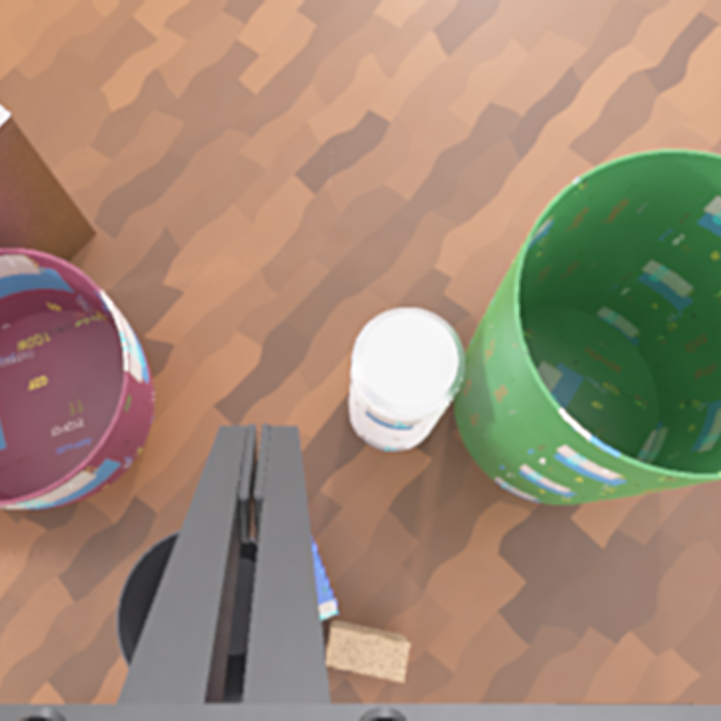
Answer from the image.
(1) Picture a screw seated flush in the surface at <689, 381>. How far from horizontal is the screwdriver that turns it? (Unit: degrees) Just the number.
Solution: 2
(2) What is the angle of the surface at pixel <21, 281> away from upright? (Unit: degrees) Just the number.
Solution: 3
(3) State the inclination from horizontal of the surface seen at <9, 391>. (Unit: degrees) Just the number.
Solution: 0
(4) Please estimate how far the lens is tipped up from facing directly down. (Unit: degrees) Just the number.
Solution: 14
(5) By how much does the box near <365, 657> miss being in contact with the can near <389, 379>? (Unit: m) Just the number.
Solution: 0.105
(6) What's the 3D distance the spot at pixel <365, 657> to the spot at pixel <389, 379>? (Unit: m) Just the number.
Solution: 0.155
